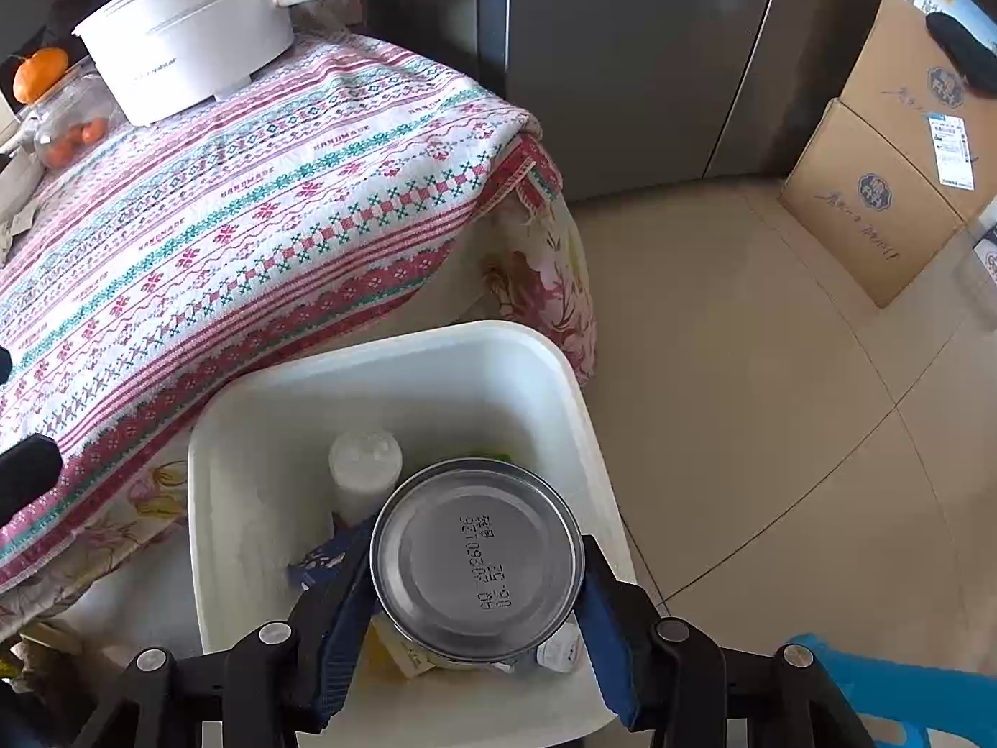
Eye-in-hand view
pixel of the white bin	column 393, row 362
